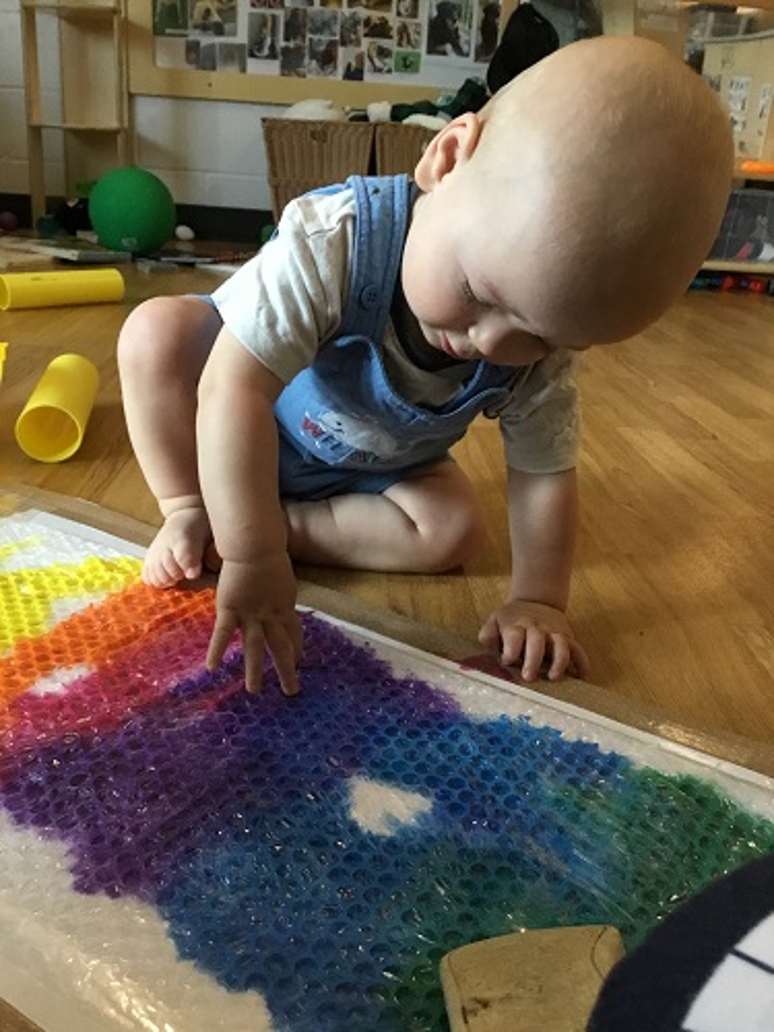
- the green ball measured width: 0.18 metres
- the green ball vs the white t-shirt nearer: the white t-shirt
